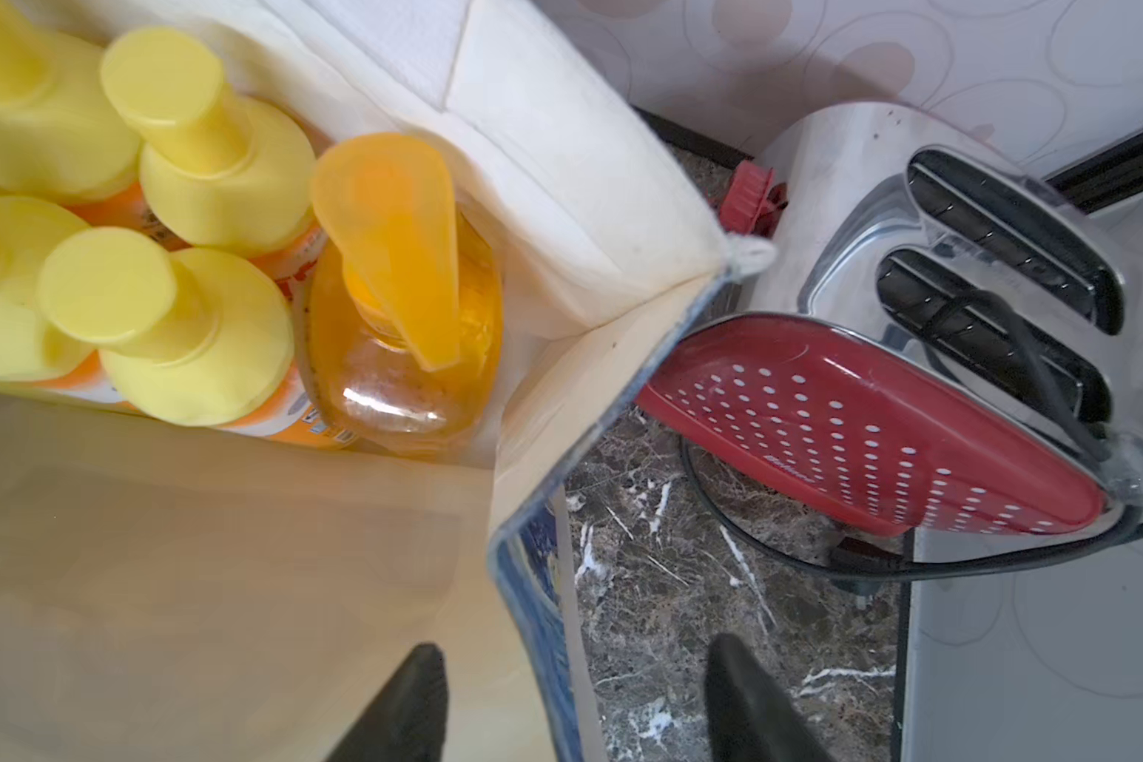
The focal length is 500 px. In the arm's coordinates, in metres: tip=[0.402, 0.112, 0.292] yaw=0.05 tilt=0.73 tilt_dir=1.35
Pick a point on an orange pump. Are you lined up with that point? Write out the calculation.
Orange pump: pixel (405, 310)
Where the gripper would land if lowered straight down: (569, 653)
Gap right in the picture ≈ -0.038 m
Gap up in the picture ≈ 0.067 m
Picture right, in the arm's axes = (cos(yaw), sin(yaw)) = (cos(0.05), sin(0.05)) = (0.999, 0.050)
Picture up, in the arm's axes = (-sin(yaw), cos(yaw)) = (-0.050, 0.999)
Move = gap right × picture right + gap up × picture up = -0.038 × (0.999, 0.050) + 0.067 × (-0.050, 0.999) = (-0.041, 0.065) m
Target = tip + move = (0.402, 0.112) + (-0.041, 0.065) = (0.361, 0.177) m
Length of the move = √((-0.041)² + 0.065²) = 0.077 m
Lined up (within 0.02 m)? 0.077 ≥ 0.02, so no
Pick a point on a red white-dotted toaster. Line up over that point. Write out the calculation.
Red white-dotted toaster: pixel (867, 416)
Where the gripper would land if lowered straight down: (569, 653)
Gap right in the picture ≈ 0.178 m
Gap up in the picture ≈ 0.071 m
Picture right, in the arm's axes = (cos(yaw), sin(yaw)) = (cos(0.05), sin(0.05)) = (0.999, 0.050)
Picture up, in the arm's axes = (-sin(yaw), cos(yaw)) = (-0.050, 0.999)
Move = gap right × picture right + gap up × picture up = 0.178 × (0.999, 0.050) + 0.071 × (-0.050, 0.999) = (0.174, 0.080) m
Target = tip + move = (0.402, 0.112) + (0.174, 0.080) = (0.576, 0.192) m
Length of the move = √(0.174² + 0.080²) = 0.192 m
Lined up already (within 0.02 m)? 0.192 ≥ 0.02, so no
